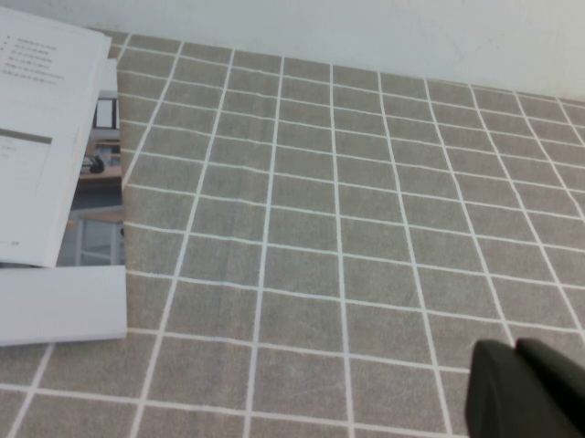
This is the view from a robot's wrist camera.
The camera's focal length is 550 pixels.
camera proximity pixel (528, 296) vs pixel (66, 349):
pixel (66, 349)
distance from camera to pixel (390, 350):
308 mm
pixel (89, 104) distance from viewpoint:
418 mm
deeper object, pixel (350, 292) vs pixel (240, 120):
pixel (240, 120)
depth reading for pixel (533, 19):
550 mm
